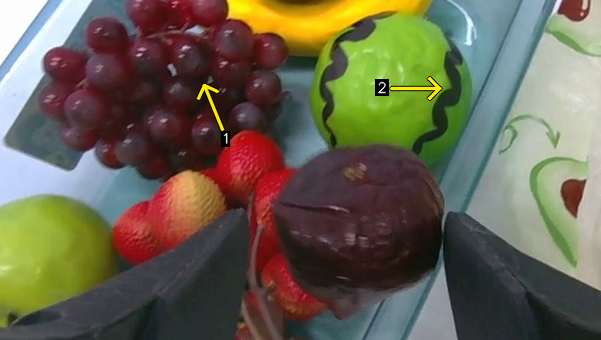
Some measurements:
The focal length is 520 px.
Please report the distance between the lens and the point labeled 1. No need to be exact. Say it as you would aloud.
Twenty-eight centimetres
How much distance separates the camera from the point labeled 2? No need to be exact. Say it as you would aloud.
Twenty-three centimetres
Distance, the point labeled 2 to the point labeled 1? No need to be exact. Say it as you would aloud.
Thirteen centimetres
